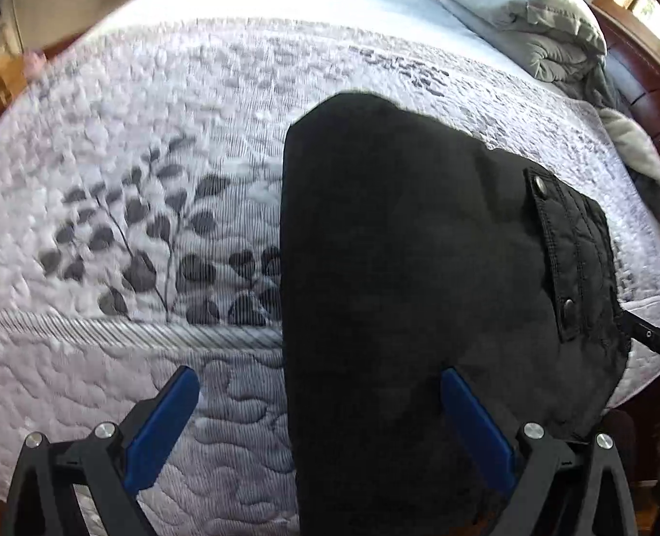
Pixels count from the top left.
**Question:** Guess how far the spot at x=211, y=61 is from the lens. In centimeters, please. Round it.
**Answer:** 29

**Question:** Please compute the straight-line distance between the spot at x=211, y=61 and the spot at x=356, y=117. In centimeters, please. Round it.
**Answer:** 27

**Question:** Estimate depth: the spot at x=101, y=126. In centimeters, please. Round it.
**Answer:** 21

